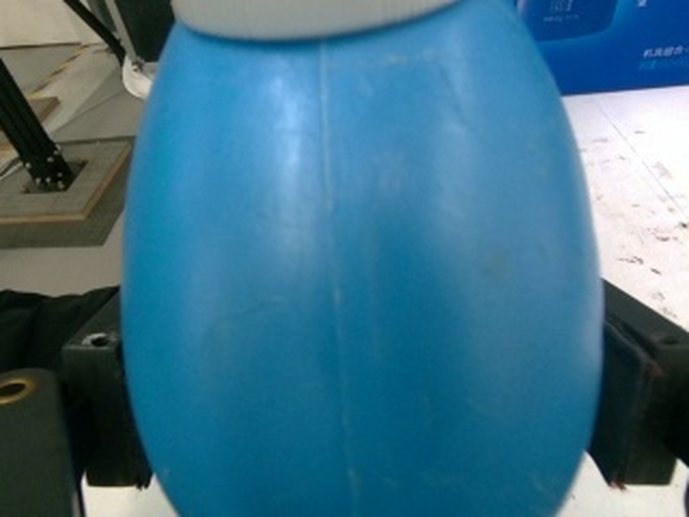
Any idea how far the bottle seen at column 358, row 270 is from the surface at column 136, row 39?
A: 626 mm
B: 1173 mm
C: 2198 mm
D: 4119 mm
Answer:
C: 2198 mm
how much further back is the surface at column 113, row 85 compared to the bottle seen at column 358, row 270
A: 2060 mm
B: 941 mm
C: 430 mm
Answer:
A: 2060 mm
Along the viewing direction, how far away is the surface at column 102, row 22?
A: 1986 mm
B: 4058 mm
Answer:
A: 1986 mm
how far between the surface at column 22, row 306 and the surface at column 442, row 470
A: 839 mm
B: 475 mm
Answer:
B: 475 mm
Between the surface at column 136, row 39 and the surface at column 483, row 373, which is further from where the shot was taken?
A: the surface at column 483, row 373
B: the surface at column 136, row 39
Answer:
B: the surface at column 136, row 39
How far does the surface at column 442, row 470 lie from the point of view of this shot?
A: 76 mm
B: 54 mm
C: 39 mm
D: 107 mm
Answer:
B: 54 mm
